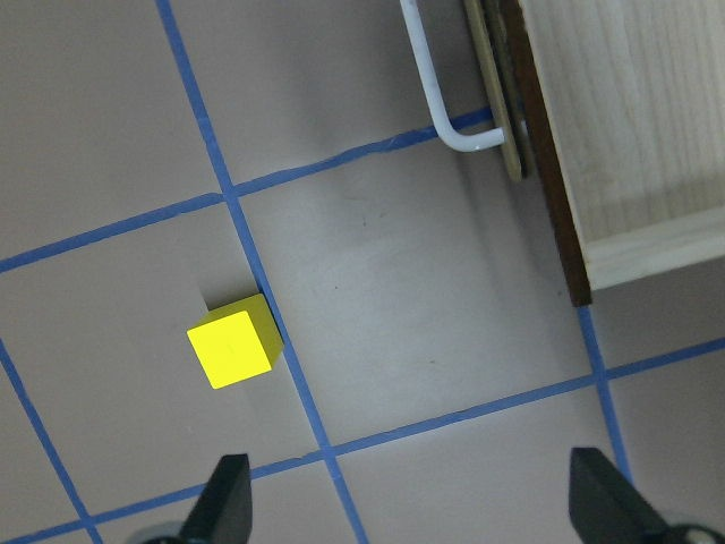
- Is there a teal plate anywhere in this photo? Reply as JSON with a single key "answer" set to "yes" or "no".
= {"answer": "no"}
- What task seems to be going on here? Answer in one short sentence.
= A gripper seems to be positioned above a surface, perhaps to pick up an object or use a handle.
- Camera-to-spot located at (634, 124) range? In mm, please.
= 383
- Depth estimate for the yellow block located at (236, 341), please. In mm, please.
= 389
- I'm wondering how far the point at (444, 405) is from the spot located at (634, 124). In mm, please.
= 265
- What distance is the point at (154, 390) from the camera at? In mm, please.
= 445
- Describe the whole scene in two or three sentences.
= The camera looks down on a grey surface crossed by blue lines that form a grid, with a yellow block resting on it at the left. At the upper right is a pale wooden piece of furniture with a dark brown edge and a white bar-like handle beside it. Two dark gripper fingers show at the bottom of the view.
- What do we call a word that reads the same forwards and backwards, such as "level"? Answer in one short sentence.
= It is called a palindrome.
